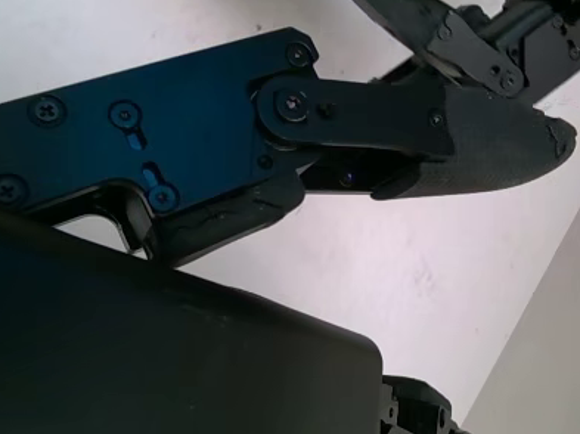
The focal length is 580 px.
Along the camera's viewing axis, the point at column 495, row 5 is 45.6 cm out.
Looking through the camera, the point at column 259, row 239 is about 33.7 cm away.
Looking through the camera, the point at column 245, row 272 is about 33.8 cm away.
